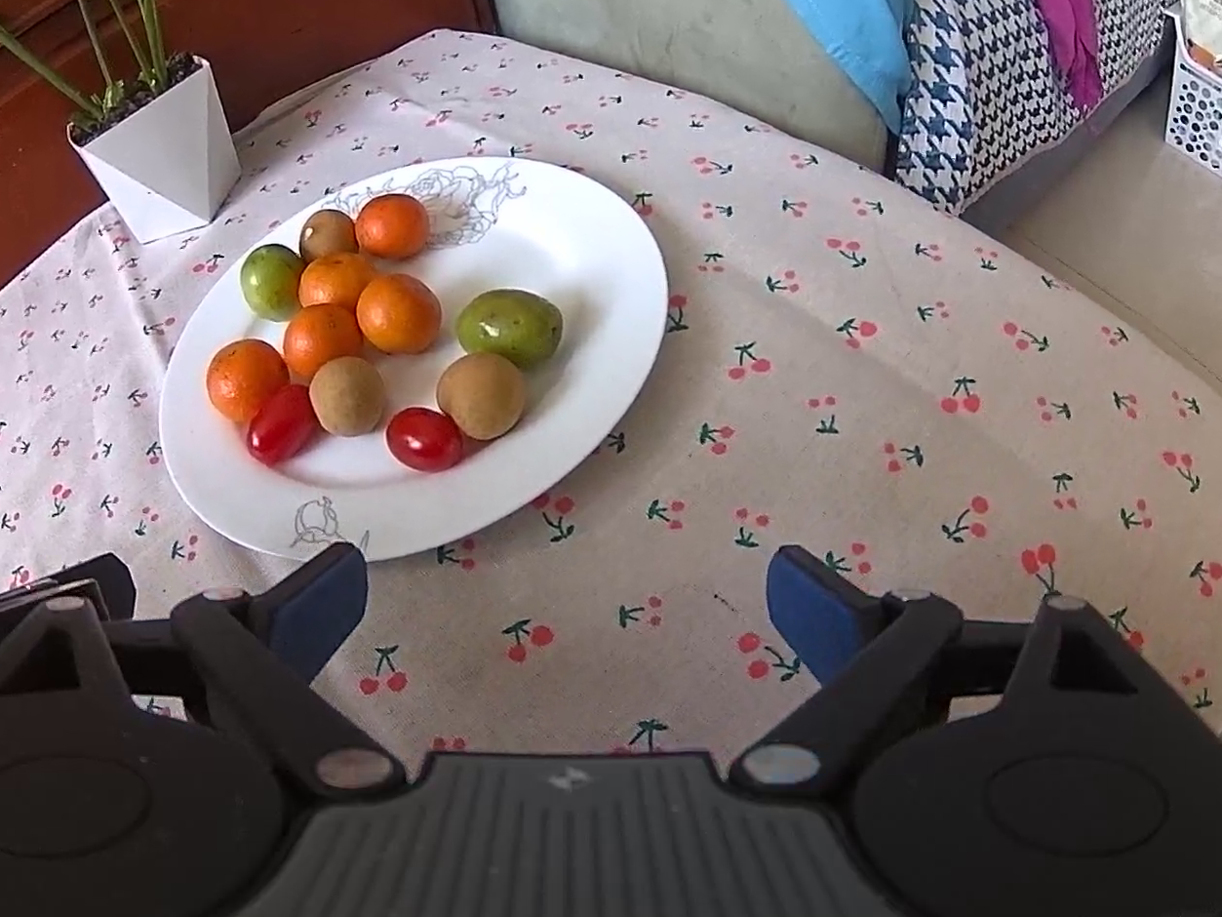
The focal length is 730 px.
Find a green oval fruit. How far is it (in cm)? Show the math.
Pixel: (514, 324)
Edge pixels: (461, 311), (560, 340)
Span in pixels = √((560 − 461)² + (340 − 311)²) = 103 px
Physical span ≈ 3.5 cm
Depth = focal length × physical span / span in pixels = 730 × 3.5 / 103 = 24.8 cm
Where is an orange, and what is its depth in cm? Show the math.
Pixel: (400, 311)
Edge pixels: (356, 313), (441, 313)
Span in pixels = 441 − 356 = 85 px
Physical span ≈ 3.1 cm
Depth = focal length × physical span / span in pixels = 730 × 3.1 / 85 = 26.6 cm
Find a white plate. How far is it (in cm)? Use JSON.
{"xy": [508, 222], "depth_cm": 30.3}
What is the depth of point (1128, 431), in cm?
19.4
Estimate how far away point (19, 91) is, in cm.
32.4
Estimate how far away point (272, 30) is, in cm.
41.9
